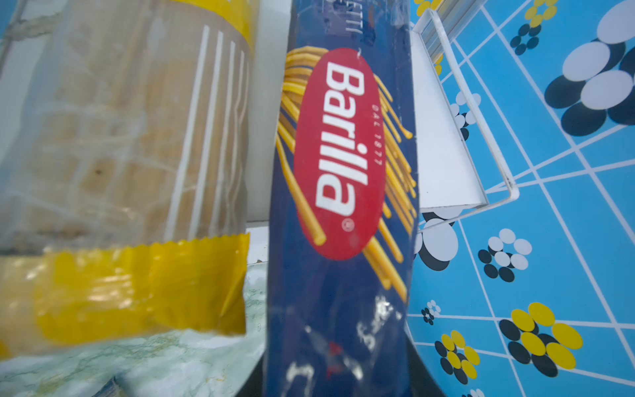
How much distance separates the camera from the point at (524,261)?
~31.2 cm
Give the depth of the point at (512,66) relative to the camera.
~29.8 cm
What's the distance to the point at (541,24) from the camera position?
~26.8 cm
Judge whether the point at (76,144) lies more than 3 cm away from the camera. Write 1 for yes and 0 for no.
1
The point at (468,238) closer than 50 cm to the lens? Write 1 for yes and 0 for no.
1
